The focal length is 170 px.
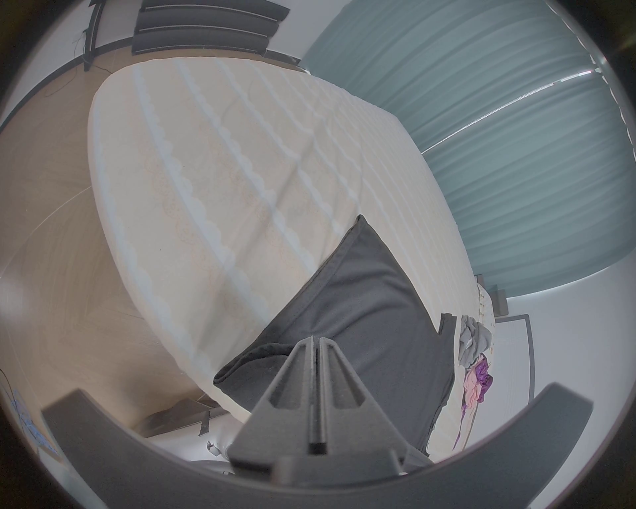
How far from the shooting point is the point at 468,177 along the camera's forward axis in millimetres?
1049

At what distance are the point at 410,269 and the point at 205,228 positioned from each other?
15.36 inches

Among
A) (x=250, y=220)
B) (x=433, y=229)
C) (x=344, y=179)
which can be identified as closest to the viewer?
(x=250, y=220)

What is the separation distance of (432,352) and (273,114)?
60.7cm

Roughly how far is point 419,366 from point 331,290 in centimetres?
29.4

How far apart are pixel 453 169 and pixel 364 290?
1547mm

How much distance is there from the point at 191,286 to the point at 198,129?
0.188 meters

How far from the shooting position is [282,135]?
0.237 meters

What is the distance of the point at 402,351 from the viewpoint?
27.0cm

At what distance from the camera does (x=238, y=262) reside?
0.518ft

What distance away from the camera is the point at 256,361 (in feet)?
0.447

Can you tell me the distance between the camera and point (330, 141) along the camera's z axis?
314 mm

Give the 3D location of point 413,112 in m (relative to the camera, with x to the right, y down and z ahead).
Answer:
(0.784, -1.162, 1.041)

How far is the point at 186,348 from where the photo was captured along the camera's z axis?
116 millimetres

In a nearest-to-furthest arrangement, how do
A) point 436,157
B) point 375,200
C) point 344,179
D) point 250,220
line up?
point 250,220 → point 344,179 → point 375,200 → point 436,157

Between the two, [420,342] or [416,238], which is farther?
[416,238]

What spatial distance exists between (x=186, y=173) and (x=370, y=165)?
15.08 inches

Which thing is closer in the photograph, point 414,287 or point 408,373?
point 408,373

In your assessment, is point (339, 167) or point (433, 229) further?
point (433, 229)

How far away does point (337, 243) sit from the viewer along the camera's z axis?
246 mm

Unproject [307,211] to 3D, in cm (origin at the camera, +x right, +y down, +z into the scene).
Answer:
(-1.3, -5.8, 22.7)

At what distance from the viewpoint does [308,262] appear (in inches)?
8.21

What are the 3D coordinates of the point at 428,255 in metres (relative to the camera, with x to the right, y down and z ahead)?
(0.332, 0.004, 0.462)
